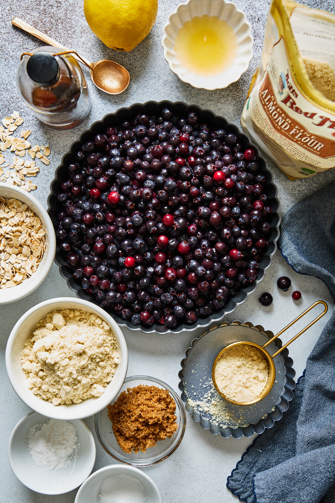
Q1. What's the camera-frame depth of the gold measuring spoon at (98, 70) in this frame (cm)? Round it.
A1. 50 cm

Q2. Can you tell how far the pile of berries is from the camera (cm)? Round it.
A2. 46 cm

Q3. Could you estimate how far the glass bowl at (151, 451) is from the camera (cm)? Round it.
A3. 50 cm

